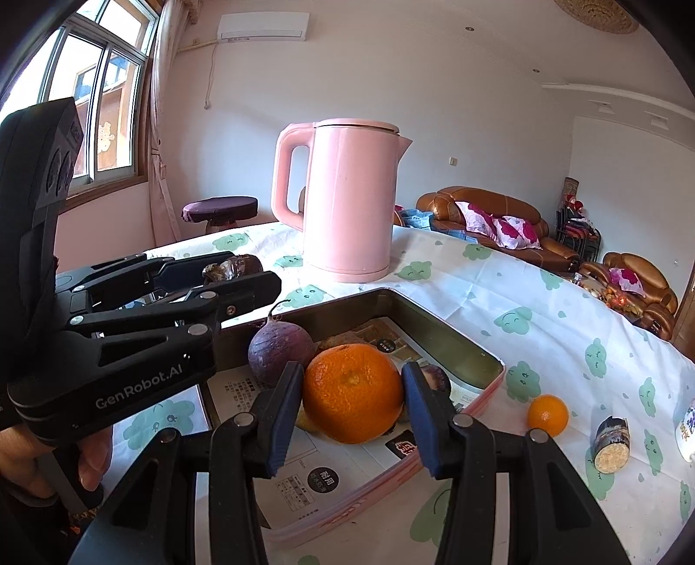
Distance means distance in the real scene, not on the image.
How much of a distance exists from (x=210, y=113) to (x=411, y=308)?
2.509m

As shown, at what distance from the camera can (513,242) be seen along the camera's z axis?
86.82 inches

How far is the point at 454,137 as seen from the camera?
234.5cm

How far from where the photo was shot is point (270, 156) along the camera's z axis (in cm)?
204.2

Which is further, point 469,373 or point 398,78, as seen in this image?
point 398,78

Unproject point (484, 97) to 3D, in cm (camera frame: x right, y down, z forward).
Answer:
(156.3, -234.7, 214.1)

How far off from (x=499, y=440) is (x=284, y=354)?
143 mm

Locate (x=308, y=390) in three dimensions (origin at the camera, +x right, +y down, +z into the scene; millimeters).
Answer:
(-18, 38, 106)

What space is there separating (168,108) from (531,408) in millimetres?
2847

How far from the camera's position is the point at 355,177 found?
1.054ft

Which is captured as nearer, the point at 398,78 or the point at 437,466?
the point at 437,466

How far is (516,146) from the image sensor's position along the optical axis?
2.525 m

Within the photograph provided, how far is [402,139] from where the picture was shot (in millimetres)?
316

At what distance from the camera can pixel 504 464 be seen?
0.199ft

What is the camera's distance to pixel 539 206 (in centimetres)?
300.6

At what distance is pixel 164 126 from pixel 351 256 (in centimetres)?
253.3

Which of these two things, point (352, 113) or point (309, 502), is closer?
point (309, 502)
